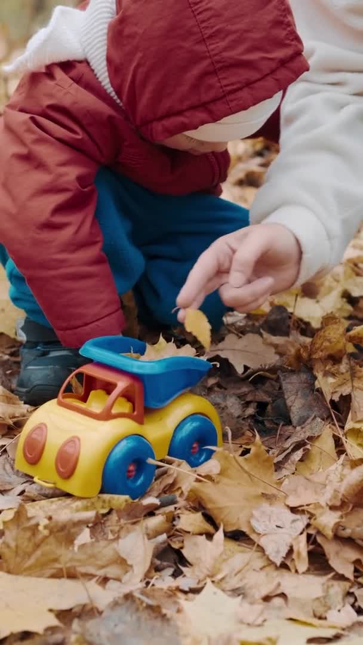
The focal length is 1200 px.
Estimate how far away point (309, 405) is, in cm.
137.4
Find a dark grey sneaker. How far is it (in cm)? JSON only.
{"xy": [43, 364], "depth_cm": 145.0}
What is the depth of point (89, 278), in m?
1.376
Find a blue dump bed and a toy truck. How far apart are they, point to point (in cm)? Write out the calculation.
Blue dump bed: at (147, 371), depth ≈ 121.1 cm
Toy truck: at (120, 421), depth ≈ 121.1 cm
Difference in the image plane ≈ 5.8 cm
Depth difference = 121.1 - 121.1 = 0.0 cm
Straight-line distance = √(difference in the image plane² + depth difference²) = √(5.8² + 0.0²) = 5.8 cm
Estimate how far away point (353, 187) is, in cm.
140.7
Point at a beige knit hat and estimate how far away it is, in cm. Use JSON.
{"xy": [238, 122], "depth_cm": 134.5}
